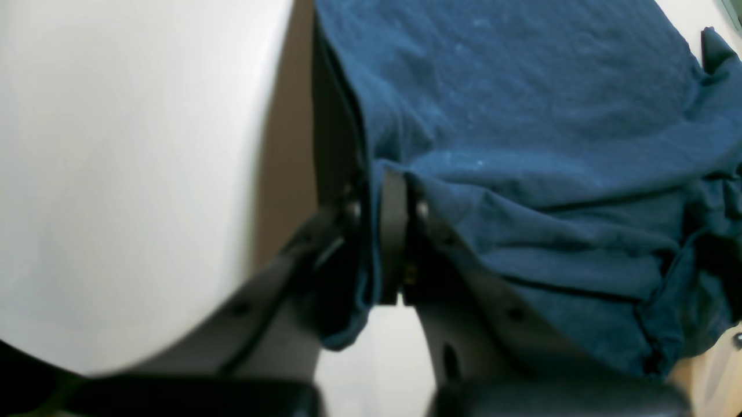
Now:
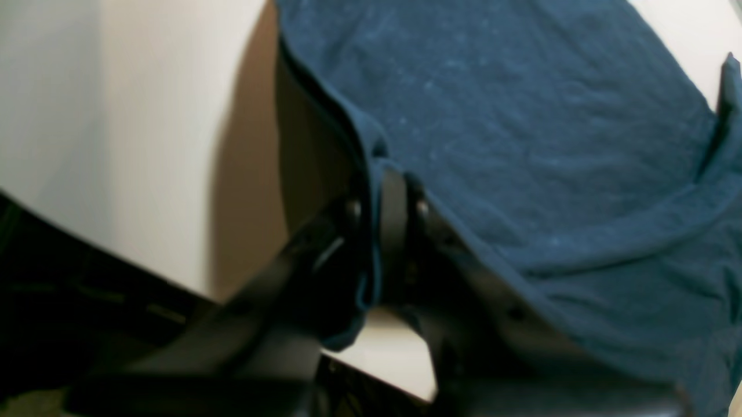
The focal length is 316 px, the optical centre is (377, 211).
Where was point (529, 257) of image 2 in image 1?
hidden
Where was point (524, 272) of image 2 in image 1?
hidden
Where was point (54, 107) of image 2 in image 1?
out of view
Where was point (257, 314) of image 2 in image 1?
on the gripper
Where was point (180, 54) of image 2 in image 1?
out of view
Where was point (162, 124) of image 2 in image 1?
out of view
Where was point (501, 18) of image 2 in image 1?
out of view
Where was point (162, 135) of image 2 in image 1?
out of view
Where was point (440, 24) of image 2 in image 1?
out of view
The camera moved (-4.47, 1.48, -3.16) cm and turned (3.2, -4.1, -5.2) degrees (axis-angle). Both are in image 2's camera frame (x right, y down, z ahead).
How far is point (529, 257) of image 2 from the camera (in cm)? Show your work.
Match in image 1: hidden, so can't triangulate
Depth ≈ 22.2 cm
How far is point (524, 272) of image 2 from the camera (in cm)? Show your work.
Match in image 1: hidden, so can't triangulate
Depth ≈ 21.8 cm
